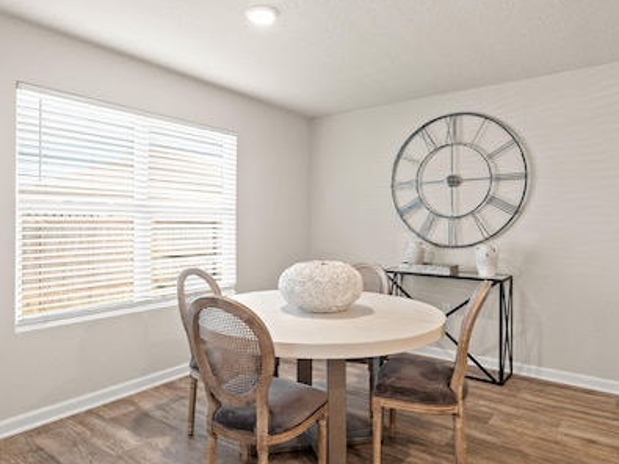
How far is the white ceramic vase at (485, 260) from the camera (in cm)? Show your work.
Endpoints: (487, 243), (487, 278)
Real span: about 26.8 cm
Span in pixels = 278 - 243 = 35 px
Focal length: about 440 px
Depth = focal length * real span / span in pixels = 440 * 26.8 / 35 = 336.9 cm
